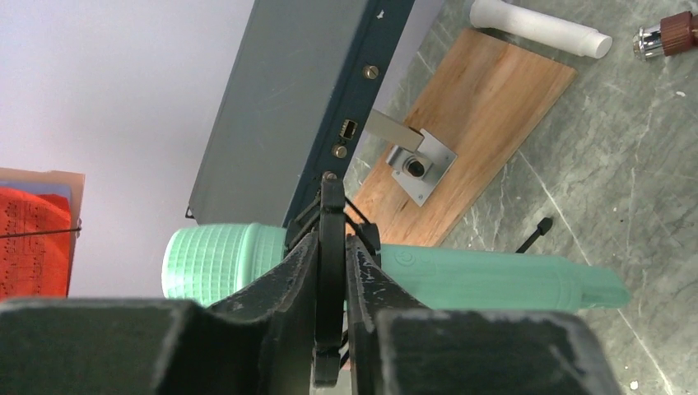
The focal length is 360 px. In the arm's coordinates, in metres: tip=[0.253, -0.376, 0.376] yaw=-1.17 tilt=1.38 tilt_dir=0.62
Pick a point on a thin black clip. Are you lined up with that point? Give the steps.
Thin black clip: pixel (332, 197)
Spot straight below the gripper: (404, 259)
Offset right in the picture ~ 0.010 m (measured parallel to the ground, though from here the point appears left of the landing spot)
Offset up in the picture ~ 0.014 m
Picture right, in the arm's axes = (cos(yaw), sin(yaw)) = (cos(-1.17), sin(-1.17)) = (0.390, -0.921)
Picture up, in the arm's axes = (-sin(yaw), cos(yaw)) = (0.921, 0.390)
Move = offset right * picture right + offset up * picture up = 0.010 * (0.390, -0.921) + 0.014 * (0.921, 0.390) = (0.017, -0.004) m
Goal = tip + move = (0.253, -0.376) + (0.017, -0.004) = (0.270, -0.380) m
Length of the move = sqrt(0.017**2 + (-0.004)**2) = 0.017 m
Lined up (within 0.02 m)? 0.017 < 0.02, so yes
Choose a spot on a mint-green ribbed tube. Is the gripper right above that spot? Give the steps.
Mint-green ribbed tube: pixel (494, 280)
Spot straight below the gripper: (404, 259)
Offset right in the picture ~ 0.026 m
Offset up in the picture ~ -0.009 m
Picture right, in the arm's axes = (cos(yaw), sin(yaw)) = (cos(-1.17), sin(-1.17)) = (0.390, -0.921)
Picture up, in the arm's axes = (-sin(yaw), cos(yaw)) = (0.921, 0.390)
Move = offset right * picture right + offset up * picture up = 0.026 * (0.390, -0.921) + (-0.009) * (0.921, 0.390) = (0.002, -0.027) m
Goal = tip + move = (0.253, -0.376) + (0.002, -0.027) = (0.255, -0.403) m
Length of the move = sqrt(0.002**2 + (-0.027)**2) = 0.027 m
Lined up (within 0.02 m)? 0.027 >= 0.02, so no
